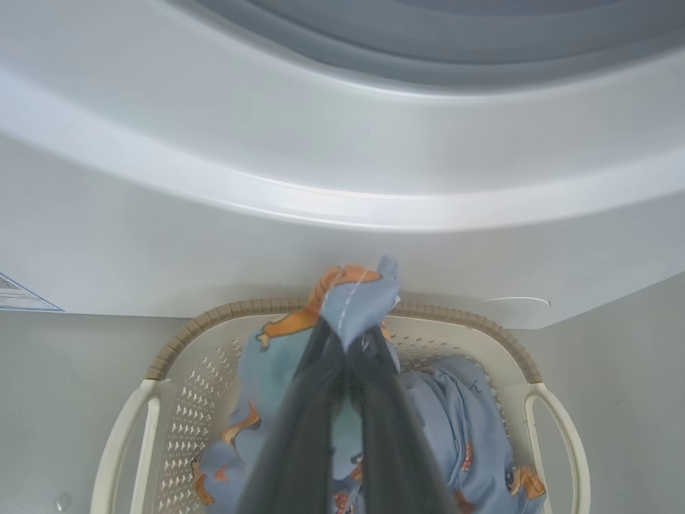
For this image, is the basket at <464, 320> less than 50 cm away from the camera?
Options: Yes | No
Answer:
Yes
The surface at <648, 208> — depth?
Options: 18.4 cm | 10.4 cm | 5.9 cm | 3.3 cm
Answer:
18.4 cm
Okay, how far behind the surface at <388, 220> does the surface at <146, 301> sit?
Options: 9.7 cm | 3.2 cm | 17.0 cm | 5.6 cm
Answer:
9.7 cm
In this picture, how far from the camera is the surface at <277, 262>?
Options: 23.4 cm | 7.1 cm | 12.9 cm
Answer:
23.4 cm
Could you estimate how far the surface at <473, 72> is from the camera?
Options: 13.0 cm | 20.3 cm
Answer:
13.0 cm
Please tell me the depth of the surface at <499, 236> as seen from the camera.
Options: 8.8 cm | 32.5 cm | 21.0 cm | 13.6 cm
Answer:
21.0 cm
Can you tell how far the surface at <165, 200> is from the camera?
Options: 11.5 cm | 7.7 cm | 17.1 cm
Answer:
17.1 cm
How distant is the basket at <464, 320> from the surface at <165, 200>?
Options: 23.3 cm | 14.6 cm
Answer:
23.3 cm
